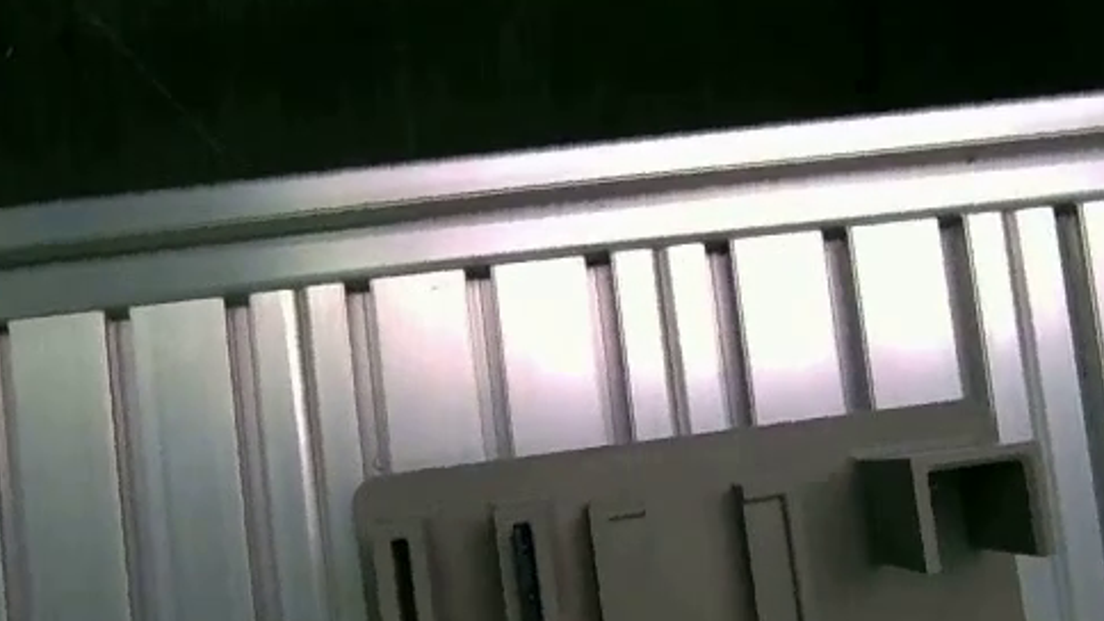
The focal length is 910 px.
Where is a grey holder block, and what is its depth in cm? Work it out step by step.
Position in the image: (975, 498)
Opposite edges: (867, 519), (1045, 491)
Span in pixels = √((1045 − 867)² + (519 − 491)²) = 180 px
True span ≈ 5.0 cm
Depth = focal length × true span ÷ span in pixels = 910 × 5.0 ÷ 180 = 25.3 cm
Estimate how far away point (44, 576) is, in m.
0.285
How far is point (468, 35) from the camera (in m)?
1.107
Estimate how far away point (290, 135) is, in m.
1.109
